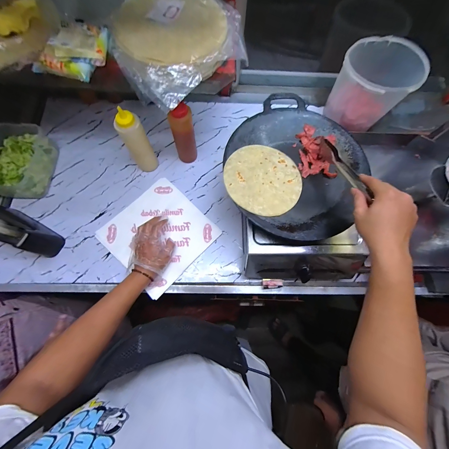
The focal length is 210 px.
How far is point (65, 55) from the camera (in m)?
0.365
